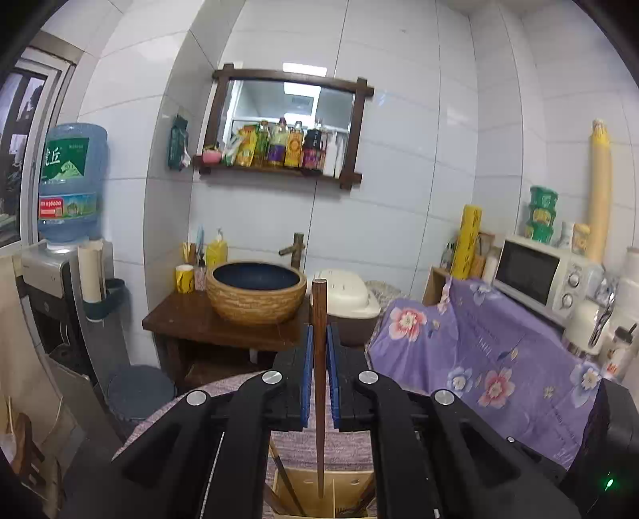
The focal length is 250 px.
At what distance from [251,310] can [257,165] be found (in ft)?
1.987

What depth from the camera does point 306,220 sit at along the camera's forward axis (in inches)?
44.14

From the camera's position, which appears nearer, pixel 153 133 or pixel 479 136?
pixel 153 133

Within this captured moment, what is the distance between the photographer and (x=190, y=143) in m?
0.870

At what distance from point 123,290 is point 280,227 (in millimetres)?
735

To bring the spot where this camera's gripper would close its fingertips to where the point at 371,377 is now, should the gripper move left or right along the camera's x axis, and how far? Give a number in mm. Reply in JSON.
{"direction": "right", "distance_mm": 18}

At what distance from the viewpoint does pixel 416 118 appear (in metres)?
1.028

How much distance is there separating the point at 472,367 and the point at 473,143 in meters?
1.198

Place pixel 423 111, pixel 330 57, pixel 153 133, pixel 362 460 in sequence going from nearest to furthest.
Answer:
pixel 362 460 < pixel 153 133 < pixel 330 57 < pixel 423 111

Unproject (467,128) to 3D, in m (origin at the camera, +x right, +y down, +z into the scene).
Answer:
(0.849, -0.805, 1.060)

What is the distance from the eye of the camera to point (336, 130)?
102.9 cm

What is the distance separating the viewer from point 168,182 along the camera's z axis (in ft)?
2.536

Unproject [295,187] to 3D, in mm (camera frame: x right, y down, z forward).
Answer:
(-111, -365, 1074)

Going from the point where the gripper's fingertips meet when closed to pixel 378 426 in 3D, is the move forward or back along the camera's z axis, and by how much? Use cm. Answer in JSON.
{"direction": "back", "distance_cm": 7.3}

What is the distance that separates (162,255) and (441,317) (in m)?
1.142

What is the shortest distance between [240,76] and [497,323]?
5.031ft

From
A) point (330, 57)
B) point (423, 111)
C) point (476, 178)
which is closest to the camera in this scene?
point (330, 57)

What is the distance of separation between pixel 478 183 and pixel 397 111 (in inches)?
23.72

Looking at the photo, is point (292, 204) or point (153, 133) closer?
point (153, 133)

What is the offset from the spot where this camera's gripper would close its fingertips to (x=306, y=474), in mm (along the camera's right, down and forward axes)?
(-16, 216, 88)

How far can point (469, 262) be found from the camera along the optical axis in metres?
1.031

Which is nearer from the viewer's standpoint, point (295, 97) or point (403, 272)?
point (295, 97)

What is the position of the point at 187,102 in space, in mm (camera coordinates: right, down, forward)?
(-535, -668, 710)

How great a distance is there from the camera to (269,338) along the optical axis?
29.83 inches

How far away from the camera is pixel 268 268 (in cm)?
105.1

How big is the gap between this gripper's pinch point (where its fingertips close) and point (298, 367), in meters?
0.044

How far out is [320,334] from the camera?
0.118 meters
